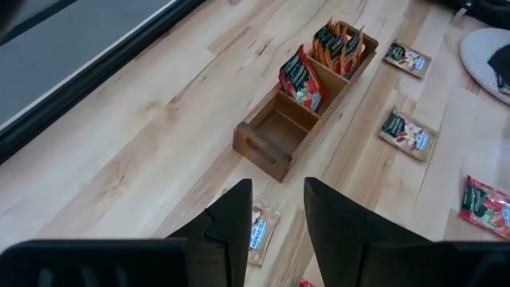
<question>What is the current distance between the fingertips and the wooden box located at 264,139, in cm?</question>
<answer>Distance is 17.3 cm.</answer>
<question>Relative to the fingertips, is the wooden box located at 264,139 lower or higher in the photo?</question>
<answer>In the photo, the wooden box located at 264,139 appears higher than the fingertips.</answer>
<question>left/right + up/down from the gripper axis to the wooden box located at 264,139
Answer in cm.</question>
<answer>It's 0.2 cm left and 3.4 cm down.</answer>
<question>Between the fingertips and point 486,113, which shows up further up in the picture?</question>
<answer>Point 486,113 is further up in the picture.</answer>
